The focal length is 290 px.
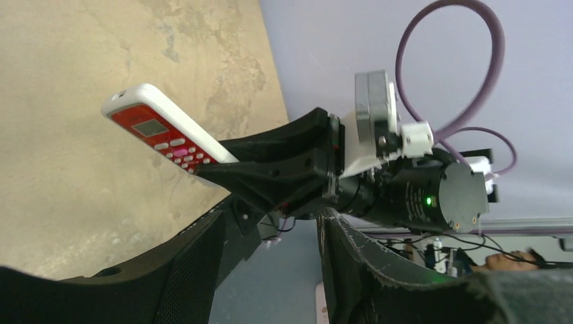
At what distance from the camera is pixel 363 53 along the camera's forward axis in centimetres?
70.4

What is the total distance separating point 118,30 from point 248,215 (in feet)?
1.148

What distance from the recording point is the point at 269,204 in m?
0.276

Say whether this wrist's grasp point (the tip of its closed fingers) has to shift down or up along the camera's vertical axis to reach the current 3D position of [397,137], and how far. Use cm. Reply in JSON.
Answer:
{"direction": "up", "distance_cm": 4.2}

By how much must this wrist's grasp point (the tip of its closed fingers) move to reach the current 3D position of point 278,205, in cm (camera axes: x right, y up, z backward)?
(-0.3, -1.3, -11.9)

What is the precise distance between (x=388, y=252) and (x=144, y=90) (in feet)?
0.622

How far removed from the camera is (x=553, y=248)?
2.214 feet

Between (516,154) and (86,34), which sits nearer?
(86,34)

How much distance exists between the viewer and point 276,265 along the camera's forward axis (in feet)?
2.063

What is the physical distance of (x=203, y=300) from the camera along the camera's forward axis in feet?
0.357

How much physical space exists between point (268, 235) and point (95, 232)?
13.57 inches

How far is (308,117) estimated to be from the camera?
246 mm

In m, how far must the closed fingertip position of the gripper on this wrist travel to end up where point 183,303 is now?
0.068

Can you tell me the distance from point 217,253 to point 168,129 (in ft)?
0.431

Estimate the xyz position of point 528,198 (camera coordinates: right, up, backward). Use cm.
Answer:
(55.7, -7.9, -67.2)

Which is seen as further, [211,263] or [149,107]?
[149,107]

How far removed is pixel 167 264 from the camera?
7.9 cm

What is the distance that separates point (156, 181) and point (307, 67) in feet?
1.722

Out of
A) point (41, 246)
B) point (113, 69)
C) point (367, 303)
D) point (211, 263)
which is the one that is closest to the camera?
point (367, 303)

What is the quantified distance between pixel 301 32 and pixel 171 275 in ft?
2.504

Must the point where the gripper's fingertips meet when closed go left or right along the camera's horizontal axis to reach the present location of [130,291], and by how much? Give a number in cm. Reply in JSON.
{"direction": "left", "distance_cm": 2.4}

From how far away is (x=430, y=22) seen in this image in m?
0.628

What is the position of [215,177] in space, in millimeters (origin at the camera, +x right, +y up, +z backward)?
(-69, -12, -266)

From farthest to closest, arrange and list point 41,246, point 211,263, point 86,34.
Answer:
point 86,34
point 41,246
point 211,263

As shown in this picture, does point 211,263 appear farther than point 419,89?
No

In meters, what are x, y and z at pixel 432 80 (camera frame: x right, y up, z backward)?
(0.327, 0.194, -0.665)

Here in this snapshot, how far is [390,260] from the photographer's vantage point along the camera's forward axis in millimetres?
82
